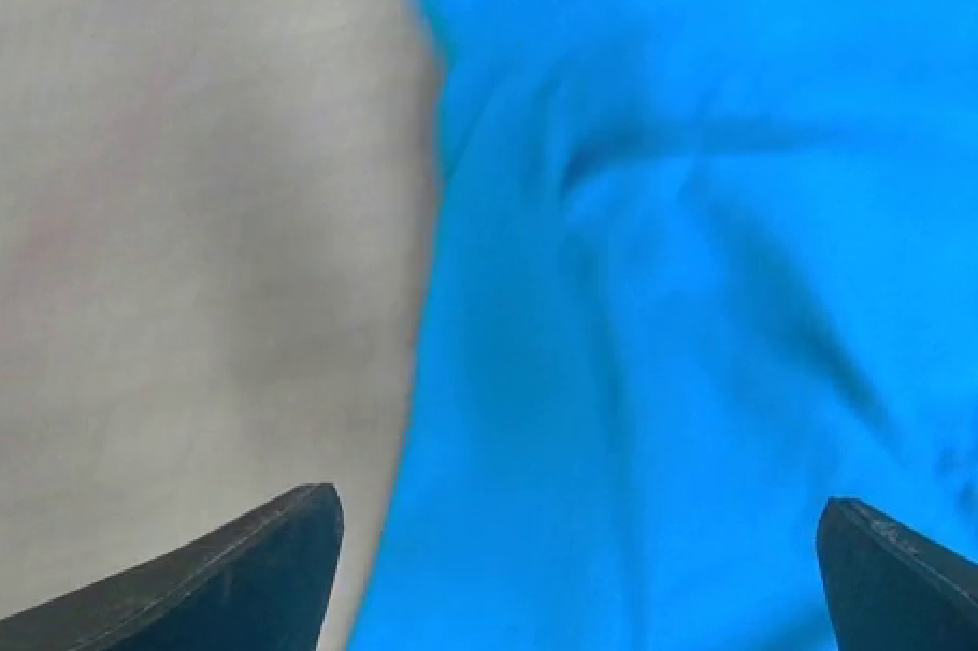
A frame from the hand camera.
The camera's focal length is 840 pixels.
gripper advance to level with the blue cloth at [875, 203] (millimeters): 108
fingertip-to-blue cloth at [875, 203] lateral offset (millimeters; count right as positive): +80
